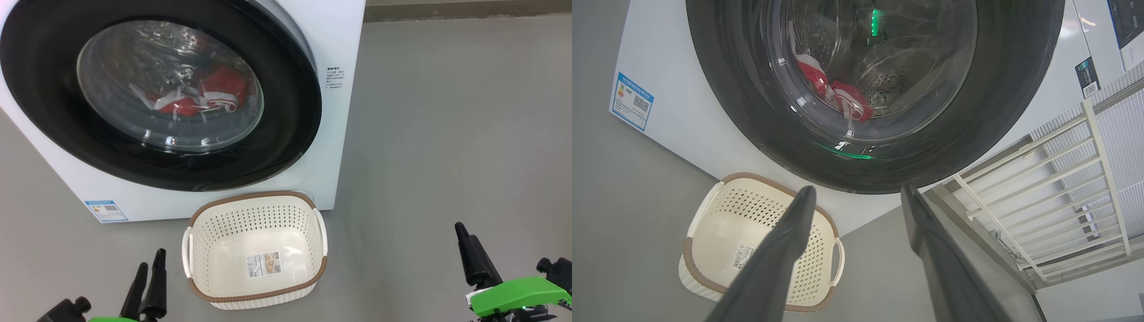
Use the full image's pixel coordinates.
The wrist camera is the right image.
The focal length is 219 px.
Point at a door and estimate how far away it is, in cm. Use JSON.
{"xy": [751, 116], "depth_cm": 35.5}
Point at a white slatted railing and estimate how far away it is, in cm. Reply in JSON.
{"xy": [1063, 179], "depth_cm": 118.8}
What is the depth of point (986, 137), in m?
0.34
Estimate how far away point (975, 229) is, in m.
1.10
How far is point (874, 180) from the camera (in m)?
0.41
